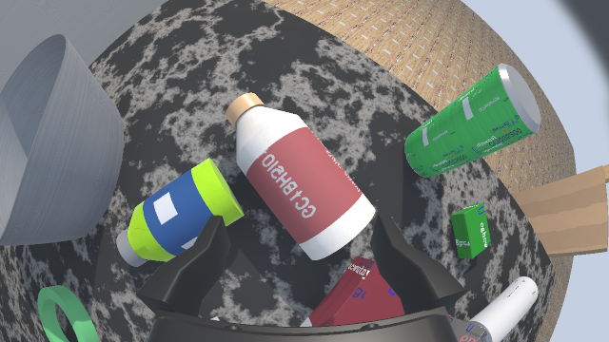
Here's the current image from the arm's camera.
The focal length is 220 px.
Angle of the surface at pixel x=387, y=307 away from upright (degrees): 90°
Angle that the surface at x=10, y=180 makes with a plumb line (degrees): 5°
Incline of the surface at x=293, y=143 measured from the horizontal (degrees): 9°
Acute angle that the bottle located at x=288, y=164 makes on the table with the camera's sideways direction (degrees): 51°
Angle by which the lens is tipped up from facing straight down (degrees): 17°
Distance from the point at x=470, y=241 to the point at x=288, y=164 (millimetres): 201 millimetres
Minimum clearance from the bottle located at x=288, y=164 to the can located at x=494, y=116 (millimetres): 75 millimetres
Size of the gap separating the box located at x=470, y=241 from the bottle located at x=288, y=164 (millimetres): 116 millimetres
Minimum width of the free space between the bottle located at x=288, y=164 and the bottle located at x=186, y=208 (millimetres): 15 millimetres
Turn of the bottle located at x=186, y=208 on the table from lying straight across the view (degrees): 34°
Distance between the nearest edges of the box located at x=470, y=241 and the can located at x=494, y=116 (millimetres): 48 millimetres
